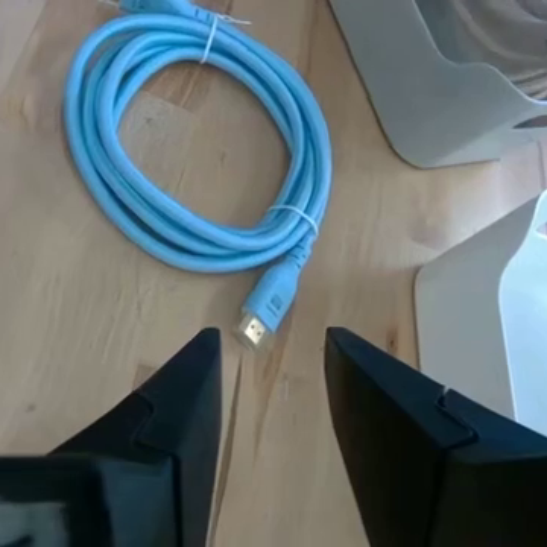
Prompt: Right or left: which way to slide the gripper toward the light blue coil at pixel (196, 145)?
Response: From what I can see, left.

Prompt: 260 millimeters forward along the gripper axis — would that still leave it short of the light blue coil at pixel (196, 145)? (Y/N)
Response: N

